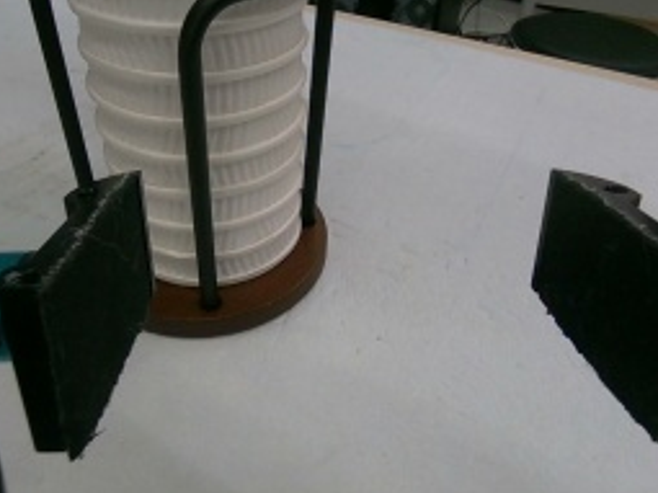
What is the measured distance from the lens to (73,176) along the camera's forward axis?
28.8cm

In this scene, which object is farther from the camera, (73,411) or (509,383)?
(509,383)

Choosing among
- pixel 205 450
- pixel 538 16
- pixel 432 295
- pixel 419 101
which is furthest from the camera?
pixel 538 16

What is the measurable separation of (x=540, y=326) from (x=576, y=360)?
0.060ft

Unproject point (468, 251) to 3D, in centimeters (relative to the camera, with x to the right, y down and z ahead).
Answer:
(6.4, 0.2, 26.2)

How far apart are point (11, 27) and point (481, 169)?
397 mm

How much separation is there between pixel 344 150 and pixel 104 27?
18.2cm

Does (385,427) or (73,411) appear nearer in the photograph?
(73,411)

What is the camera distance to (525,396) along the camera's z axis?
7.99 inches

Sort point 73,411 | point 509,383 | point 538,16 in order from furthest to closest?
point 538,16
point 509,383
point 73,411

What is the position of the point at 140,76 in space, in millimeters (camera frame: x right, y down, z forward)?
(-56, -50, 162)

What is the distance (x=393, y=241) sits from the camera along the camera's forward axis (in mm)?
264

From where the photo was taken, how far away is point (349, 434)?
0.19 m

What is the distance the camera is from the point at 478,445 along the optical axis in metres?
0.19

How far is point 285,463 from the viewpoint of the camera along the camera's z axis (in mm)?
177

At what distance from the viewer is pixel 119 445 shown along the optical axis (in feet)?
0.58

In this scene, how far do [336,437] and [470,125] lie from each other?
236 mm

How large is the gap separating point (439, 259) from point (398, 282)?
0.086ft

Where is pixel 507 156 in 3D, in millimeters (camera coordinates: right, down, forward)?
(102, -52, 329)

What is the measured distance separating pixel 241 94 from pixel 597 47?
1100mm

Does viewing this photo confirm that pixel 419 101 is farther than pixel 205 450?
Yes

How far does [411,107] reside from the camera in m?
0.37

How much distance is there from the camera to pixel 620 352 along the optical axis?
0.09 metres
